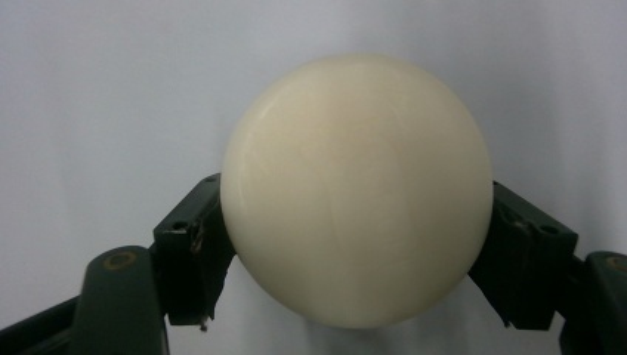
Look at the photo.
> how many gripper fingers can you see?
Two
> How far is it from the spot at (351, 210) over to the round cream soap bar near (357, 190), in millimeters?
about 4 millimeters
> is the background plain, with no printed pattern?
Yes, it's plain
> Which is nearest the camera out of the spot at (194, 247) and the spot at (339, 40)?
the spot at (194, 247)
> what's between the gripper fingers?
A smooth, round cream object
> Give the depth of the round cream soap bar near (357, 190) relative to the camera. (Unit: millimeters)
about 60 millimeters
